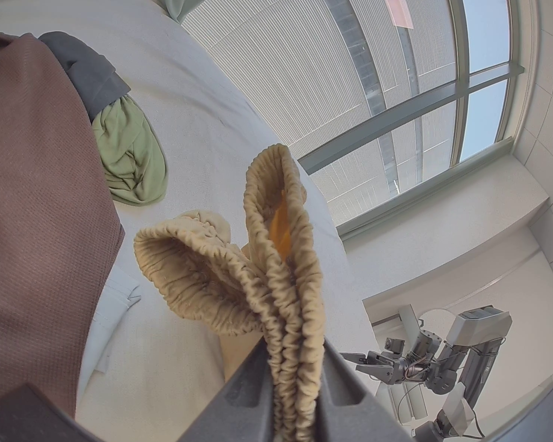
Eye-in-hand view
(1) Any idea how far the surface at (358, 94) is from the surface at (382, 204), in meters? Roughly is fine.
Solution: about 1.22m
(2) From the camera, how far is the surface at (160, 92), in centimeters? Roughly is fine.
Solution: about 31cm
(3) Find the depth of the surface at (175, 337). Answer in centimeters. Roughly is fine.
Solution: about 16cm
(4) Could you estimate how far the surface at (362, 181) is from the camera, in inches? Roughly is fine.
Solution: about 68in
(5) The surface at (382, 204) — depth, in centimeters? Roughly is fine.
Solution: about 195cm
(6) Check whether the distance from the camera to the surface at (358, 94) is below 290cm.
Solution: yes
